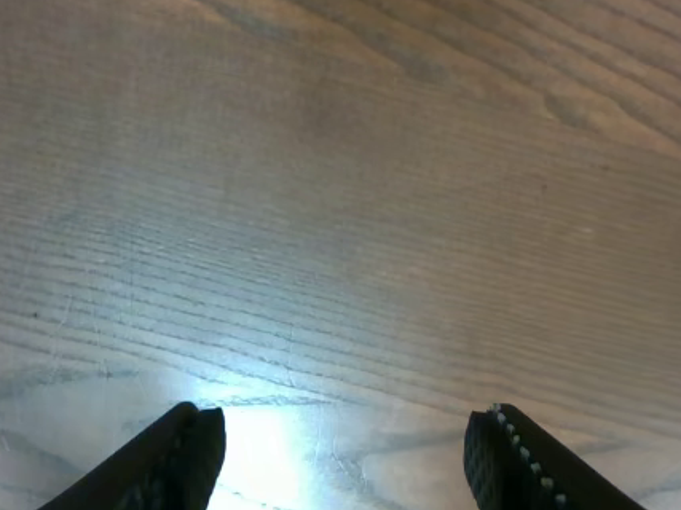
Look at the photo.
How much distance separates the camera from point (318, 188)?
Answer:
26.7 cm
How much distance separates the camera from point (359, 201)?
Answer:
27.2 cm
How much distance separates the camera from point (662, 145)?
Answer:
29.0 cm
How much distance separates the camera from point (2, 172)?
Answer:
24.4 cm
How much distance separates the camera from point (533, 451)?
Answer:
7.4 cm
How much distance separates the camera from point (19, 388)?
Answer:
26.7 cm
